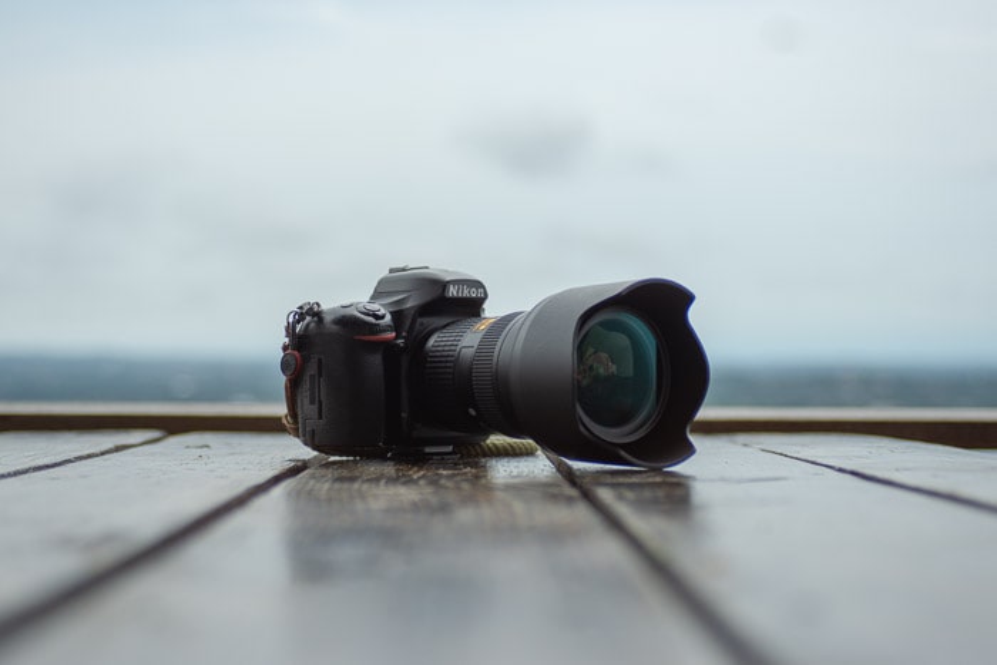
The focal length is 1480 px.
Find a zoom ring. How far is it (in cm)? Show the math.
Position in the image: (490, 376)
Endpoints: (489, 426), (492, 323)
Size in pixels = sqrt((492 - 489)**2 + (426 - 323)**2) = 103 px
Real size ~ 6.1 cm
Depth = focal length * real size / size in pixels = 1480 * 6.1 / 103 = 87.7 cm
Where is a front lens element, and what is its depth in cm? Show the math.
Position in the image: (618, 373)
Endpoints: (616, 308), (620, 436)
Size in pixels = sqrt((620 - 616)**2 + (436 - 308)**2) = 128 px
Real size ~ 7.4 cm
Depth = focal length * real size / size in pixels = 1480 * 7.4 / 128 = 85.6 cm
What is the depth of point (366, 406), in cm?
92.0
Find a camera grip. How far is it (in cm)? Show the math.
Position in the image: (343, 379)
Endpoints: (338, 453), (351, 304)
Size in pixels = sqrt((351 - 338)**2 + (453 - 304)**2) = 150 px
Real size ~ 9.3 cm
Depth = focal length * real size / size in pixels = 1480 * 9.3 / 150 = 91.8 cm
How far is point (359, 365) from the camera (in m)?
0.92
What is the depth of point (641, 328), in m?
0.86
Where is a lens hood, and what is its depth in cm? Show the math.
Position in the image: (561, 376)
Endpoints: (496, 373), (707, 370)
Size in pixels = sqrt((707 - 496)**2 + (373 - 370)**2) = 211 px
Real size ~ 12.0 cm
Depth = focal length * real size / size in pixels = 1480 * 12.0 / 211 = 84.2 cm
